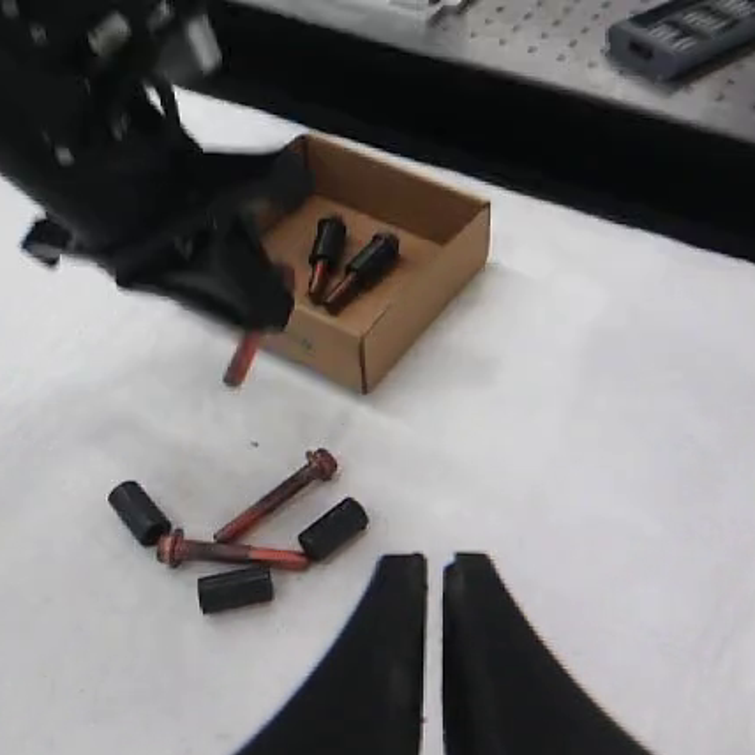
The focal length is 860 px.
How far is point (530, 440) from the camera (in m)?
0.481
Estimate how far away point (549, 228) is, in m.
0.597
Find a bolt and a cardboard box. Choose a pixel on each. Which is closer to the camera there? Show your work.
Bolt: at (320, 466), depth ≈ 45.7 cm
Cardboard box: at (441, 224), depth ≈ 57.7 cm
Comparison: 45.7 < 57.7
Closer to the camera: bolt
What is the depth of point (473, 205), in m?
0.553
